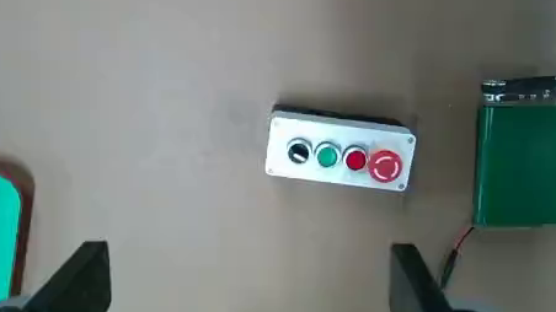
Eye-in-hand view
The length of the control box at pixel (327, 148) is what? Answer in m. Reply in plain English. In real life, the control box at pixel (327, 148) is about 0.170 m long.
